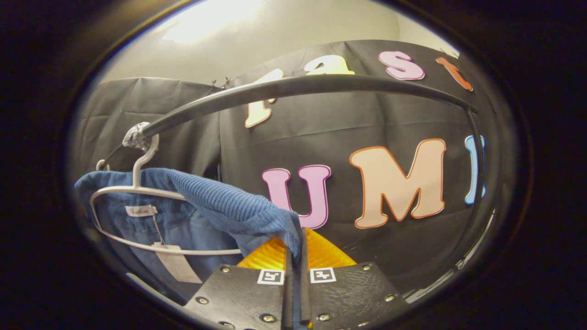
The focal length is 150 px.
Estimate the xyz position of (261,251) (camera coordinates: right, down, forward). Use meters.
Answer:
(-0.024, 0.068, 0.089)

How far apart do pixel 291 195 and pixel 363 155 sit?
1.052ft

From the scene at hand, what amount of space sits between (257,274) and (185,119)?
0.501 feet

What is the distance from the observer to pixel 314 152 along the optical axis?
21.01 inches

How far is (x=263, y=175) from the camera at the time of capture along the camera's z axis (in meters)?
0.641

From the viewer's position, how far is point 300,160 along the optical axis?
21.99 inches

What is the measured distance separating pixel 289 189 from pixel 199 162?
52.6 cm

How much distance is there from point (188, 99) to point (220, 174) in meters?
0.595

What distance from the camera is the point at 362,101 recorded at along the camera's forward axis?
0.450m

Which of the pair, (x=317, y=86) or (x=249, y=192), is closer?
(x=317, y=86)

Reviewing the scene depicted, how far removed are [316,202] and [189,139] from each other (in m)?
0.745

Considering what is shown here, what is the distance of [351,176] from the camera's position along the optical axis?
18.47 inches

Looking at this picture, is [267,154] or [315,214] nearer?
[315,214]

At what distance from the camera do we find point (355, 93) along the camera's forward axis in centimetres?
46.1

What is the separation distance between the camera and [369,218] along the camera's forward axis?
439mm

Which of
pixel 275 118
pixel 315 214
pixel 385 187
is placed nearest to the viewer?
pixel 385 187

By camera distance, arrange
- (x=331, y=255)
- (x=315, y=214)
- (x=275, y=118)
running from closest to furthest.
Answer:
(x=331, y=255), (x=315, y=214), (x=275, y=118)

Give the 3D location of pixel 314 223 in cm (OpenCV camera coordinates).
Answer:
(7.7, 23.7, 52.3)

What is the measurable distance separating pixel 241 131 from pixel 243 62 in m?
0.725

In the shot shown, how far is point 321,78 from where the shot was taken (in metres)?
0.093

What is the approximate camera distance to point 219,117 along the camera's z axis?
0.827 meters

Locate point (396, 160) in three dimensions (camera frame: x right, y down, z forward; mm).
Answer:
(335, -32, 394)
